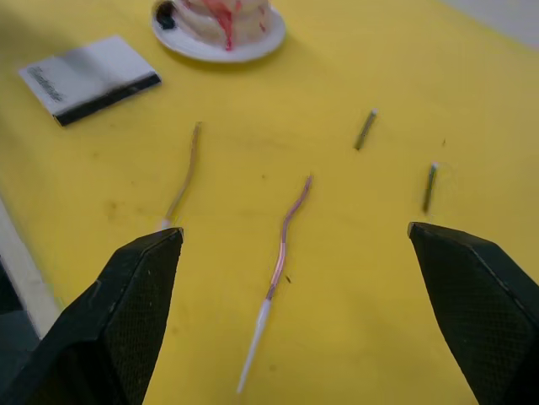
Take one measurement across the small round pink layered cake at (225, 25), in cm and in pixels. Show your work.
True size: about 7.8 cm
Endpoints: (179, 25), (269, 25)
Apparent size = 269 - 179 = 90 px
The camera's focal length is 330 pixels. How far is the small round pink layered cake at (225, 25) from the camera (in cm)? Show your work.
Depth = focal length * true size / apparent size = 330 * 7.8 / 90 = 28.6 cm
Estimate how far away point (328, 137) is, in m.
0.256
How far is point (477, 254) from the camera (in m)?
0.072
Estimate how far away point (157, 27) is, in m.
0.276
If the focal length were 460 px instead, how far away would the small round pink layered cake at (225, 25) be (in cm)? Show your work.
Depth = focal length * true size / apparent size = 460 * 7.8 / 90 = 39.9 cm
